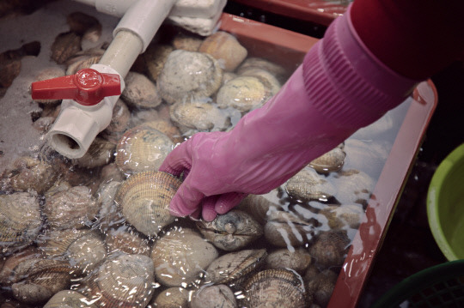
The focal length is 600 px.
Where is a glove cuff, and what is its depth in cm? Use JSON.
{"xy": [351, 78], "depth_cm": 83.3}
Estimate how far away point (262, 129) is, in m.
0.926
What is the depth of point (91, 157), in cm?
124.9
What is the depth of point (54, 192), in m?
1.194
